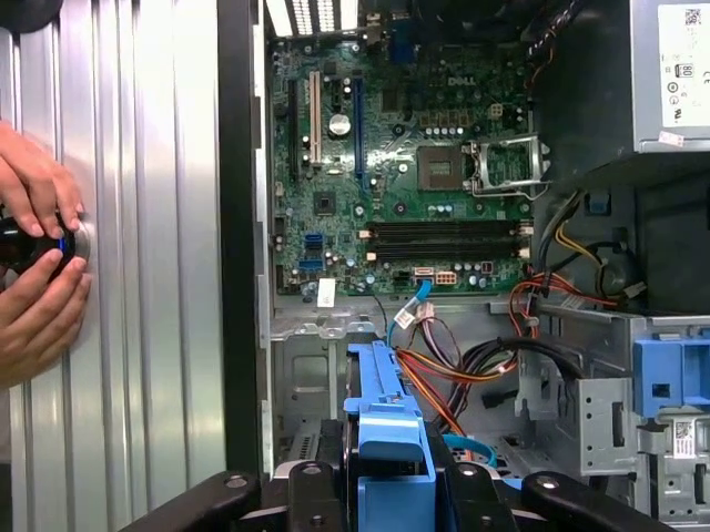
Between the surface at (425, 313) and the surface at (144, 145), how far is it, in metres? 0.321 metres
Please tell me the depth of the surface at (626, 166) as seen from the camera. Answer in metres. 0.315 metres
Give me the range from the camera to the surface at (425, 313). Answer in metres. 0.412 metres
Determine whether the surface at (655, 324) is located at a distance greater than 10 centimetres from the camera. Yes
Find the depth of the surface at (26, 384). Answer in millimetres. 430 millimetres
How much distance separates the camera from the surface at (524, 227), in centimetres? 39.9 centimetres
